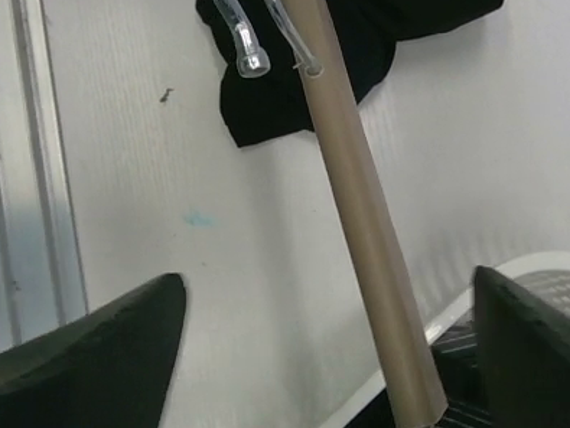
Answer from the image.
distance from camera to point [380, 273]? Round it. 6 inches
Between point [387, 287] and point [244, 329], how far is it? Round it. 10 inches
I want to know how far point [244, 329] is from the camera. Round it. 15 inches
